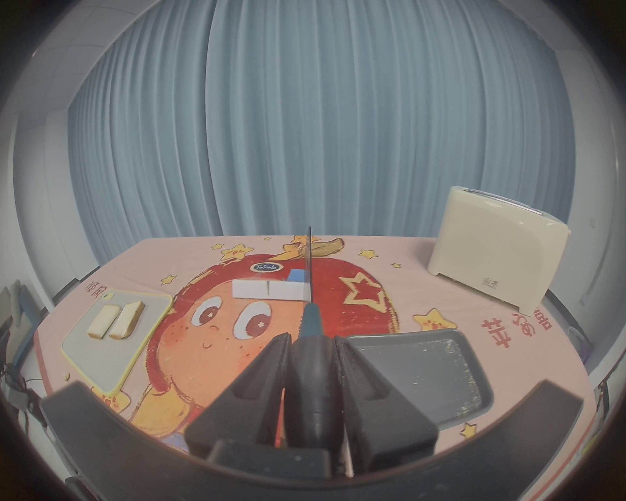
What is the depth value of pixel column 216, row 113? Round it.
68 cm.
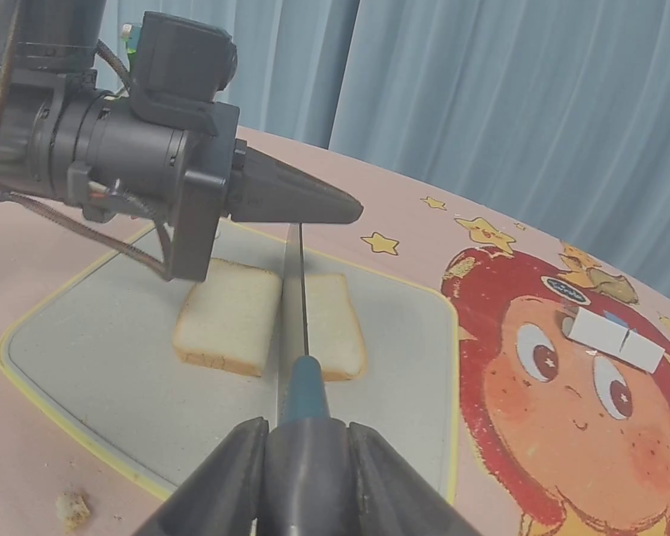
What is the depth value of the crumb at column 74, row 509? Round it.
8 cm.
